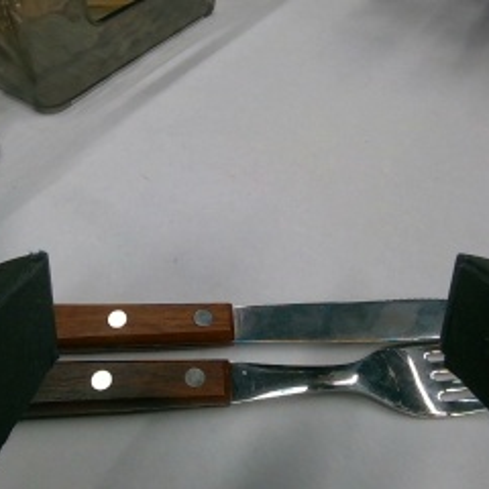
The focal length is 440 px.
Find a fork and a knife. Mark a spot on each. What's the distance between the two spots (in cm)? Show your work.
Fork: pixel (400, 375), depth ≈ 13.7 cm
Knife: pixel (96, 327), depth ≈ 13.8 cm
Difference across the image ≈ 9.6 cm
Depth difference = 13.8 − 13.7 = 0.1 cm
Straight-line distance = √(difference across the image² + depth difference²) = √(9.6² + 0.1²) = 9.6 cm
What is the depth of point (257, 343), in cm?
14.3
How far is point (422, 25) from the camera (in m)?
0.298
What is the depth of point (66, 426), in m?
0.128
